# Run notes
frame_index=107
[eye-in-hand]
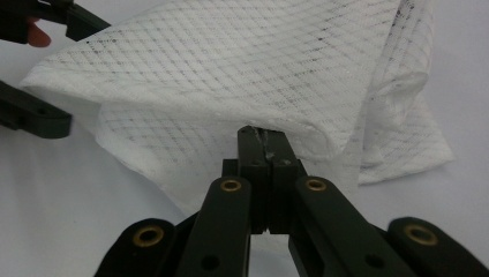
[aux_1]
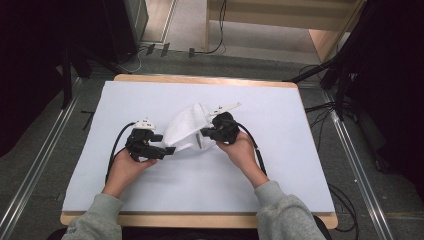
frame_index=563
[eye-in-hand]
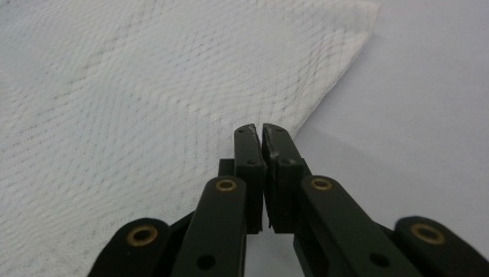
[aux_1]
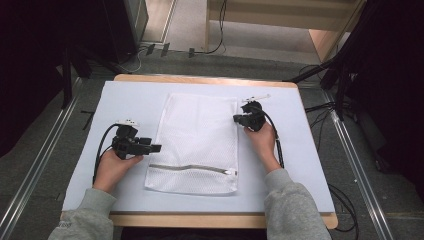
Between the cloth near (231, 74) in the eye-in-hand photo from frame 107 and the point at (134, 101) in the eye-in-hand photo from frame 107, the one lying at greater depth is the cloth near (231, 74) in the eye-in-hand photo from frame 107.
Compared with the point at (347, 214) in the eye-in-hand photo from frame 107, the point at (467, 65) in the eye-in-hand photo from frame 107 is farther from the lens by 113 mm.
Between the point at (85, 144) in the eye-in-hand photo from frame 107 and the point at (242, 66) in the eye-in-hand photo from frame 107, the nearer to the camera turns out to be the point at (242, 66) in the eye-in-hand photo from frame 107.
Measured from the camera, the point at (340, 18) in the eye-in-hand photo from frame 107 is 144 mm away.
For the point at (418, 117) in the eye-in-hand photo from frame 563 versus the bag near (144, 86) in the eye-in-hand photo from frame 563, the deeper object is the bag near (144, 86) in the eye-in-hand photo from frame 563.
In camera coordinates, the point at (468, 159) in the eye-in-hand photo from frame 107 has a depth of 146 mm.
